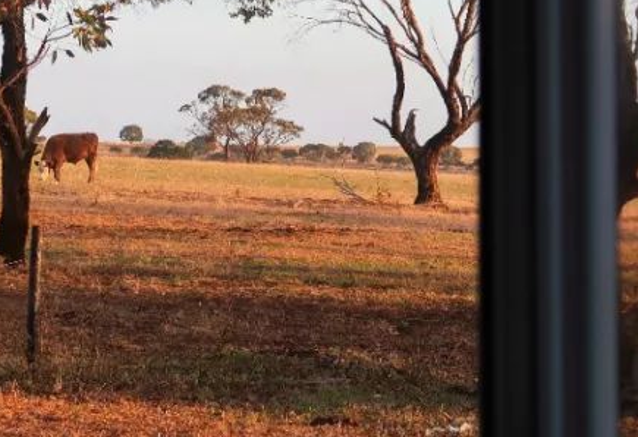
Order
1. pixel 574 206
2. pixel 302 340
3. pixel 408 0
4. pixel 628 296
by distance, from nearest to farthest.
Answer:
pixel 574 206
pixel 628 296
pixel 302 340
pixel 408 0

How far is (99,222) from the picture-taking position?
8.79m

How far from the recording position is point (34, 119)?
7384 mm

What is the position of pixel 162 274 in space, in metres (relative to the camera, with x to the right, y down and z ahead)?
(-0.64, 0.23, 7.21)

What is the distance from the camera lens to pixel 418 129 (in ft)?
31.8

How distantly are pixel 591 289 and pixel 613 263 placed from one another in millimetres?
16

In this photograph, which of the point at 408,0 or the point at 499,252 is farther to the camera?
the point at 408,0

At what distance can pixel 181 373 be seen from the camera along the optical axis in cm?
527

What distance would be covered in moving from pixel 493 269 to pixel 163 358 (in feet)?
15.6

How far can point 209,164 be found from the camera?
42.3 ft

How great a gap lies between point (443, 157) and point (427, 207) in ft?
1.46

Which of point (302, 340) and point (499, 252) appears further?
point (302, 340)

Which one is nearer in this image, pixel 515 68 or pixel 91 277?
pixel 515 68

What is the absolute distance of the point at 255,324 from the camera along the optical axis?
20.3 ft

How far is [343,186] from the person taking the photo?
10.7 m

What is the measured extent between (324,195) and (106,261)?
10.4 feet

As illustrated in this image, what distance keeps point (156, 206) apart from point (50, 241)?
1.84 metres

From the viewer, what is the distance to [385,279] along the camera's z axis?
288 inches

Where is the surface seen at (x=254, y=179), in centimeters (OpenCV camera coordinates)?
(-43, -26, 1173)

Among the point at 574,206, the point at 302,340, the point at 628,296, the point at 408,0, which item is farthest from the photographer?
the point at 408,0

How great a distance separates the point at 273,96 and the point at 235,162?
1.99 ft

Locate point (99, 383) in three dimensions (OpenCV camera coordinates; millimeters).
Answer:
(-622, 467, 4962)

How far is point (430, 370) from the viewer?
5.57 meters
